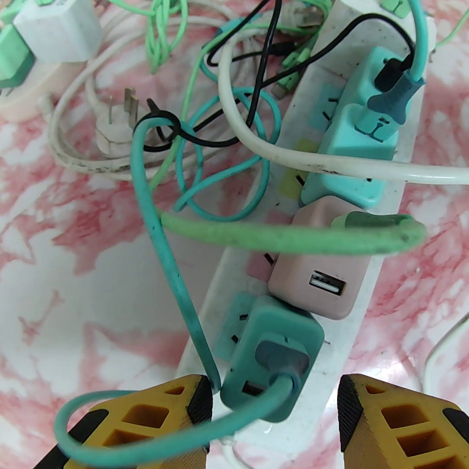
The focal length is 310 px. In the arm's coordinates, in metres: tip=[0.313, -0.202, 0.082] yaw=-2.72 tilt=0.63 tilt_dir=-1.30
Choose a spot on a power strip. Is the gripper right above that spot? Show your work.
Power strip: pixel (340, 337)
Going straight down, the gripper lands at: (256, 377)
Error right in the picture: about 0.047 m
Error up in the picture: about 0.003 m
Picture right, in the arm's axes = (cos(yaw), sin(yaw)) = (cos(-2.72), sin(-2.72)) = (-0.912, -0.409)
Picture up, in the arm's axes = (-sin(yaw), cos(yaw)) = (0.409, -0.912)
Move = error right * picture right + error up * picture up = 0.047 * (-0.912, -0.409) + 0.003 * (0.409, -0.912) = (-0.042, -0.022) m
Target = tip + move = (0.313, -0.202) + (-0.042, -0.022) = (0.271, -0.224) m
Length of the move = sqrt((-0.042)^2 + (-0.022)^2) = 0.047 m
Lined up (within 0.02 m)? 0.047 >= 0.02, so no
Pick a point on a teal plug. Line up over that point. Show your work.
Teal plug: pixel (283, 327)
Going straight down, the gripper lands at: (256, 377)
Error right in the picture: about 0.009 m
Error up in the picture: about 0.018 m
Picture right, in the arm's axes = (cos(yaw), sin(yaw)) = (cos(-2.72), sin(-2.72)) = (-0.912, -0.409)
Picture up, in the arm's axes = (-sin(yaw), cos(yaw)) = (0.409, -0.912)
Move = error right * picture right + error up * picture up = 0.009 * (-0.912, -0.409) + 0.018 * (0.409, -0.912) = (-0.001, -0.020) m
Target = tip + move = (0.313, -0.202) + (-0.001, -0.020) = (0.312, -0.222) m
Length of the move = sqrt((-0.001)^2 + (-0.020)^2) = 0.02002 m
Lined up already (within 0.02 m)? 0.02002 >= 0.02, so no
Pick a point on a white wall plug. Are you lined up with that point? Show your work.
White wall plug: pixel (115, 133)
Going straight down, the gripper lands at: (256, 377)
Error right in the picture: about -0.073 m
Error up in the picture: about 0.108 m
Picture right, in the arm's axes = (cos(yaw), sin(yaw)) = (cos(-2.72), sin(-2.72)) = (-0.912, -0.409)
Picture up, in the arm's axes = (-sin(yaw), cos(yaw)) = (0.409, -0.912)
Move = error right * picture right + error up * picture up = -0.073 * (-0.912, -0.409) + 0.108 * (0.409, -0.912) = (0.111, -0.069) m
Target = tip + move = (0.313, -0.202) + (0.111, -0.069) = (0.424, -0.271) m
Length of the move = sqrt(0.111^2 + (-0.069)^2) = 0.131 m
Lined up (within 0.02 m)? 0.131 >= 0.02, so no
